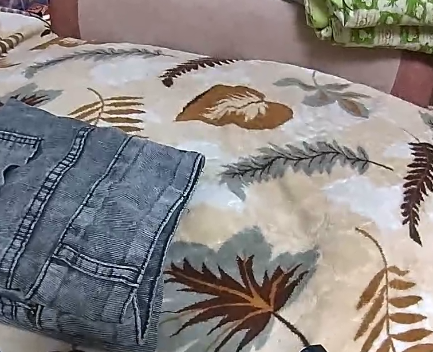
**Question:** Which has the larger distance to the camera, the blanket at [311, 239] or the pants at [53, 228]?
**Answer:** blanket

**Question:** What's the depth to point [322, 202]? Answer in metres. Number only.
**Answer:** 0.325

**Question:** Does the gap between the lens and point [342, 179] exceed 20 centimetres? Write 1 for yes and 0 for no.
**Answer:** 1

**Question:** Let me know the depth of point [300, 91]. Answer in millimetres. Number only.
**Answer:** 526

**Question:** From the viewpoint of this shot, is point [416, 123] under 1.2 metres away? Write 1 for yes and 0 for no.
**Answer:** 1

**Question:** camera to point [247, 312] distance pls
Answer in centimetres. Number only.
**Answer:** 24.3

